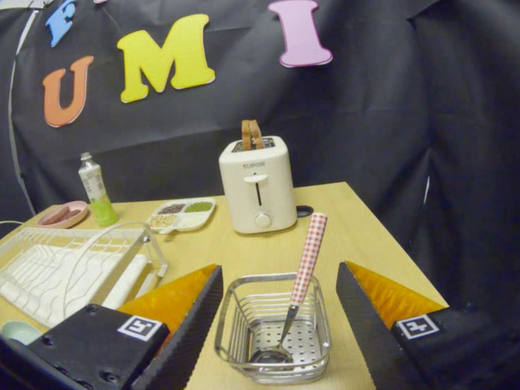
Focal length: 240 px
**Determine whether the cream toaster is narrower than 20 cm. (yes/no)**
Yes

